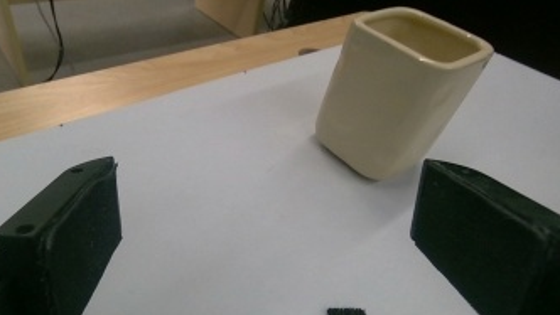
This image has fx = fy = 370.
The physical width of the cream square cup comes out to 9.7 centimetres.
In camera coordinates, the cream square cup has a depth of 24.2 centimetres.
